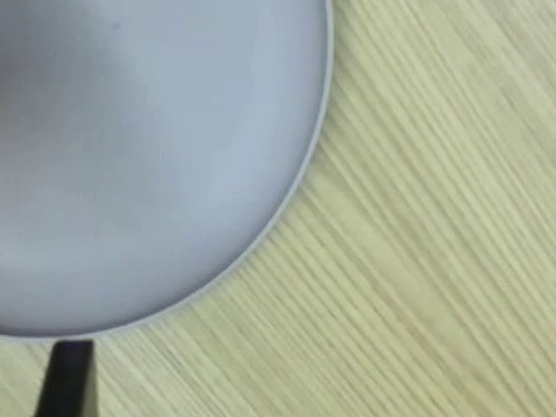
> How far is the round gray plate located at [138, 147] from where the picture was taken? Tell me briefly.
Around 0.396 m.
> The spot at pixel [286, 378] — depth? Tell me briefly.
0.422 m from the camera.
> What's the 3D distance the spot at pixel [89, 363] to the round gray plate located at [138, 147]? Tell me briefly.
Around 0.259 m.
